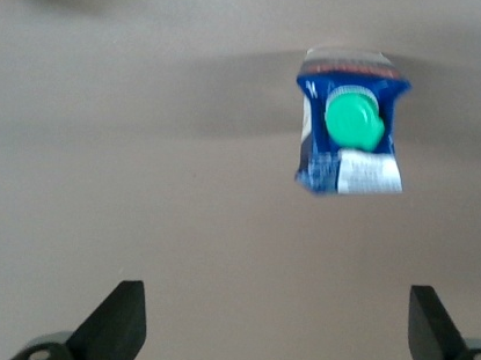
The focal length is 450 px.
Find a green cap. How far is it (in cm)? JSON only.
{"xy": [355, 124], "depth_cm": 26.2}
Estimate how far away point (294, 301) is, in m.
0.534
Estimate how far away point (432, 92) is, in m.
0.456
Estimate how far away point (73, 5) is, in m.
0.445
